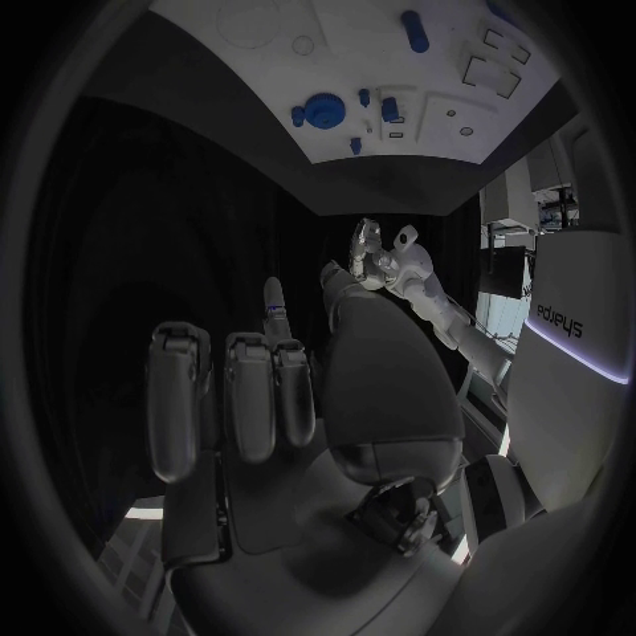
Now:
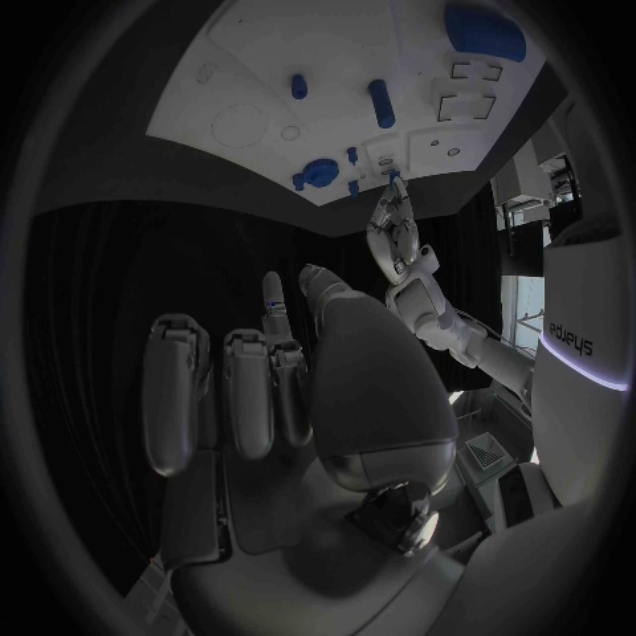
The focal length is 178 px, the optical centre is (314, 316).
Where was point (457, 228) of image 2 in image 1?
[442, 237]
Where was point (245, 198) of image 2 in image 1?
[234, 127]
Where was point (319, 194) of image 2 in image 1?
[317, 143]
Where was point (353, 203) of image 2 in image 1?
[348, 174]
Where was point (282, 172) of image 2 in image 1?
[282, 100]
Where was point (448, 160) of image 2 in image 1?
[458, 141]
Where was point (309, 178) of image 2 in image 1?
[311, 113]
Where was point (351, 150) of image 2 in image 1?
[364, 92]
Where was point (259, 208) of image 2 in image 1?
[246, 148]
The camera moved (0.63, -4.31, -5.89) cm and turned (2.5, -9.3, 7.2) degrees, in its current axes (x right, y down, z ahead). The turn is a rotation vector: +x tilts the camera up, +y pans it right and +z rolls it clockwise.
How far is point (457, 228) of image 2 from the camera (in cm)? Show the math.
In image 1: (442, 237)
Lens distortion: too large to triangulate
Depth ≈ 112.2 cm
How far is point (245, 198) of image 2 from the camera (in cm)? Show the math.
In image 1: (234, 127)
Lens distortion: too large to triangulate
Depth ≈ 31.1 cm
